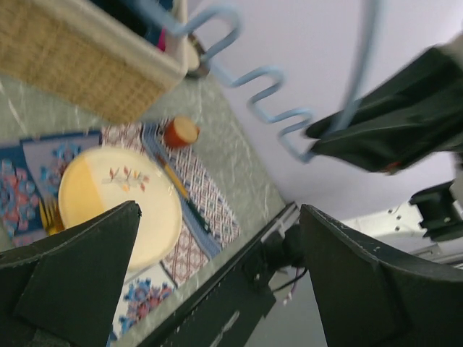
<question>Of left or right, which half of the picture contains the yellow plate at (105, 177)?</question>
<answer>left</answer>
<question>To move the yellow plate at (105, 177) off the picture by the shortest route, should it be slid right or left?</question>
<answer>left</answer>
